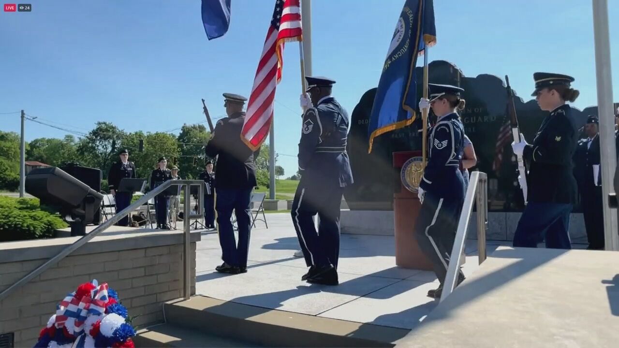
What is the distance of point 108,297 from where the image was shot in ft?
8.03

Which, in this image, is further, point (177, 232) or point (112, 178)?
point (112, 178)

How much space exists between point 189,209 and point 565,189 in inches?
125

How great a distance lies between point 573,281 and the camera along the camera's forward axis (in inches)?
94.6

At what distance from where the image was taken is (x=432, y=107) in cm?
402

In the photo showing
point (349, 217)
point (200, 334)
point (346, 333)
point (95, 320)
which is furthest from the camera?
point (349, 217)

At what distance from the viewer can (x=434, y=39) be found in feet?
15.0

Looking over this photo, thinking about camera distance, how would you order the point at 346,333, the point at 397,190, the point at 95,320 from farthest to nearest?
1. the point at 397,190
2. the point at 346,333
3. the point at 95,320

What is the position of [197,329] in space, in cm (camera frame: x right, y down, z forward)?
(-87, 121, 354)

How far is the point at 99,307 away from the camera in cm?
234

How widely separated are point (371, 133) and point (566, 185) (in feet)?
6.25

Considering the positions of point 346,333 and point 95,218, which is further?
point 95,218

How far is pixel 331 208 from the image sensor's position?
14.0 ft

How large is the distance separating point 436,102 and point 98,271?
3.00 m

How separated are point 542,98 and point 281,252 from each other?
4.10 meters

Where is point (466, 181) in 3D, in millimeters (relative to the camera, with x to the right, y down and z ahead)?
(1504, 67, 4371)

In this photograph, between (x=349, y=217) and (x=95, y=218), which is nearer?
(x=95, y=218)

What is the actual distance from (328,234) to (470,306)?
2.42m

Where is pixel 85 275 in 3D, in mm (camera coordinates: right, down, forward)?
(-1654, 753, 3373)

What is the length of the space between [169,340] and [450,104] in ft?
9.45

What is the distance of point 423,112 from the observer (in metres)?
4.11

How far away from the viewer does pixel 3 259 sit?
2949 mm

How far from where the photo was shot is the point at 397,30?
4.71m
